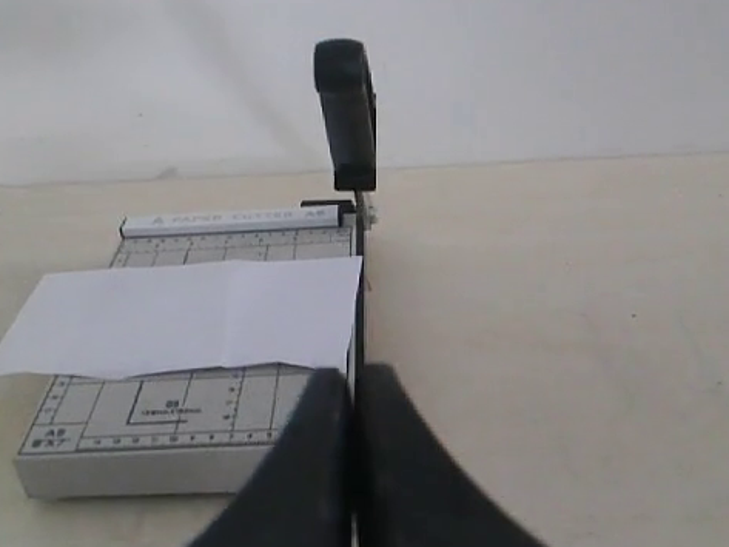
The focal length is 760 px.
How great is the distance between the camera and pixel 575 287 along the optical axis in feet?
1.761

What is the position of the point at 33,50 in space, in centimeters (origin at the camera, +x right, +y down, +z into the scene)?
(-28.2, -19.0, 63.3)

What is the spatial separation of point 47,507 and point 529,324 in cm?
30.7

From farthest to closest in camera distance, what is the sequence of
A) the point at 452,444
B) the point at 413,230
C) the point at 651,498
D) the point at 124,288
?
the point at 413,230, the point at 124,288, the point at 452,444, the point at 651,498

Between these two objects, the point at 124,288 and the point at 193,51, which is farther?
the point at 193,51

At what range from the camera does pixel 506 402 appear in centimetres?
45.5

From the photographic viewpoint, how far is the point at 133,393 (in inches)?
16.82

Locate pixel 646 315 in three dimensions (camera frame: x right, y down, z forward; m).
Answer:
(0.185, 0.027, 0.508)

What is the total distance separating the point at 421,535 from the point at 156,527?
14.25 inches

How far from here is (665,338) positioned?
490 mm

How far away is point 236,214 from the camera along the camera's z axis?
0.560 metres

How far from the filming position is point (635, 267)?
0.550 meters

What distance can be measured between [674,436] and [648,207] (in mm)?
239

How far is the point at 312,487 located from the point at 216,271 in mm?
441

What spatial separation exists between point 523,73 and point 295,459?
1.938 ft

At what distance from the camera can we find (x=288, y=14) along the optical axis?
0.606 m

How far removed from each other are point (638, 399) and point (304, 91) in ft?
1.210

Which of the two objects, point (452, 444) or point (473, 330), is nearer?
point (452, 444)

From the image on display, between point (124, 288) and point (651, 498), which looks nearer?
point (651, 498)

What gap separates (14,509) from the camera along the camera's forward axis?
417mm

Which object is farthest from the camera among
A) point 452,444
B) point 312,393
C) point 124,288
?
point 124,288

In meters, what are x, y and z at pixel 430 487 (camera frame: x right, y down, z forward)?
(0.007, 0.023, 0.083)

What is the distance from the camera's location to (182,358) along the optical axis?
0.446m
